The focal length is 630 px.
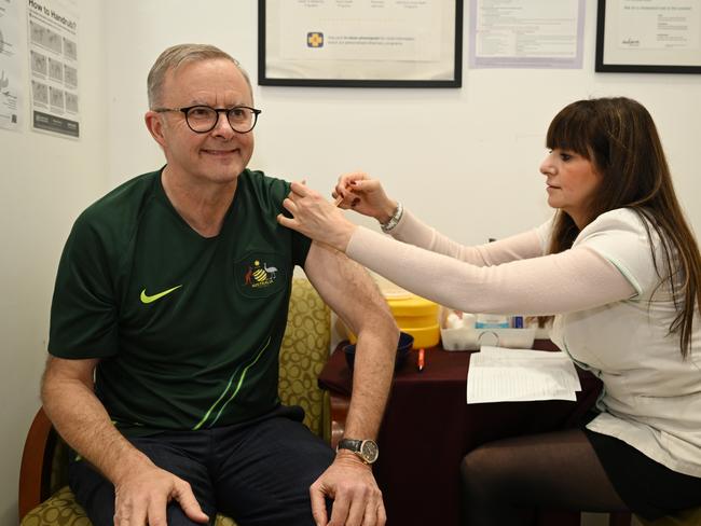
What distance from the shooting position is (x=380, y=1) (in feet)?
6.89

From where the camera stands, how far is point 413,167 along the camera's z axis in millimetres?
2203

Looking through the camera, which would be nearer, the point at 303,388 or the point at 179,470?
the point at 179,470

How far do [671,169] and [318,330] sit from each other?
1.37 m

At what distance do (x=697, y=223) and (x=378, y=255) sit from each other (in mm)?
1456

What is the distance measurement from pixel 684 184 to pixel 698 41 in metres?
0.49

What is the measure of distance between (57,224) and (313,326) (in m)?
0.82

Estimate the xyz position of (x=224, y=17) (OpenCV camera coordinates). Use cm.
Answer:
(-42, -83, 212)

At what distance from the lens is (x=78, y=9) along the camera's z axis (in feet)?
6.33

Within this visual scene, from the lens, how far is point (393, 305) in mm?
1933

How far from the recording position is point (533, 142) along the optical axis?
220 centimetres

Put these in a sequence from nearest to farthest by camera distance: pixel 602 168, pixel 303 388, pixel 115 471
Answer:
pixel 115 471 → pixel 602 168 → pixel 303 388

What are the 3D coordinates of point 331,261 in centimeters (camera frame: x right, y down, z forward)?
(-5, 0, 156)

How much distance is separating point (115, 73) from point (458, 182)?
1.24m

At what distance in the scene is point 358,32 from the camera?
6.93 ft

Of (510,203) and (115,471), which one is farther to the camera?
(510,203)

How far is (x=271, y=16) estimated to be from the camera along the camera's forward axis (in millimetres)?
2105

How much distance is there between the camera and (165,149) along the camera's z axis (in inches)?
58.3

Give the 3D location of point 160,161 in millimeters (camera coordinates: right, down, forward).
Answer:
(-666, -356, 2199)

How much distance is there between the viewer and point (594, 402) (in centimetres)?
166

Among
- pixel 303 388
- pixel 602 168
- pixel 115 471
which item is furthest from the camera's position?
pixel 303 388

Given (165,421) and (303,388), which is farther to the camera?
(303,388)

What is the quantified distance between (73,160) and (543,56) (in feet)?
5.18
